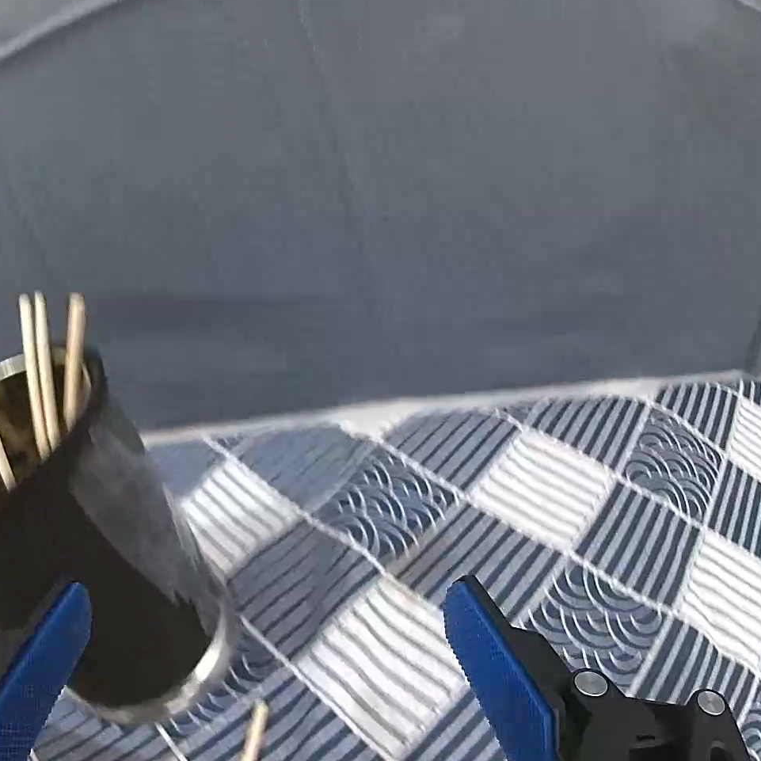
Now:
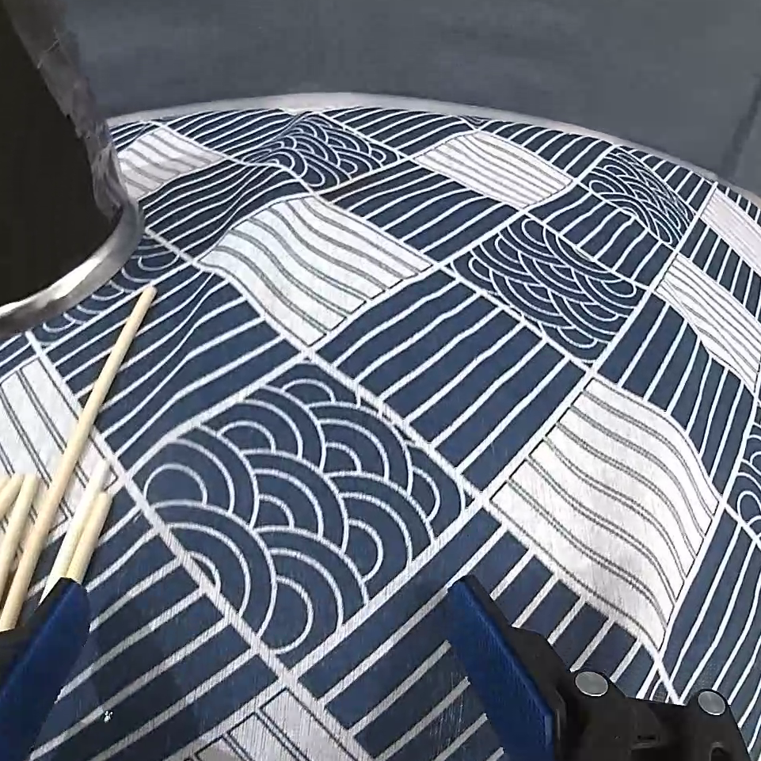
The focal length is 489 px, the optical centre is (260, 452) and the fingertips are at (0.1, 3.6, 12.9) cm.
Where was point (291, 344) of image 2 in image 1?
[382, 757]
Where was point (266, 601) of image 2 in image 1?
out of view
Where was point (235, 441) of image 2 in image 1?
out of view
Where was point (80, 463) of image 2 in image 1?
out of view
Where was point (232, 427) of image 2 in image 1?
out of view
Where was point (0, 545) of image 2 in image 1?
out of view
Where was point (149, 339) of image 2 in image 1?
[270, 752]
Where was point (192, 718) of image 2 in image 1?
out of view
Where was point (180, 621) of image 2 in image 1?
out of view
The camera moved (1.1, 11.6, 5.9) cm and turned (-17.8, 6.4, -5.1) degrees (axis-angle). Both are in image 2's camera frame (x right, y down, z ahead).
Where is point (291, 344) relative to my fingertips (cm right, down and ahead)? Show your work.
Same point in image 1: (382, 757)
Lens distortion: too large to triangulate
Depth by eye: about 16.6 cm
Right of the camera = (x - centre x) * depth / focal length = (291 - 260) * 16.6 / 489 = 1.1 cm
Down from the camera = (y - centre y) * depth / focal length = (344 - 452) * 16.6 / 489 = -3.7 cm
Offset = (right, down, depth) - fingertips = (1.1, -3.7, 16.6) - (0.1, 3.6, 12.9) = (1.0, -7.3, 3.7) cm
Between the fingers? no
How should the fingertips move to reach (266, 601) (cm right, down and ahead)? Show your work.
Same point in image 1: out of view, so can't triangulate
Depth by eye: about 12.3 cm
Right of the camera: about 0.2 cm
Down from the camera: about 3.9 cm
Offset = (right, down, depth) - fingertips = (0.2, 3.9, 12.3) - (0.1, 3.6, 12.9) = (0.1, 0.3, -0.6) cm
Between the fingers? yes
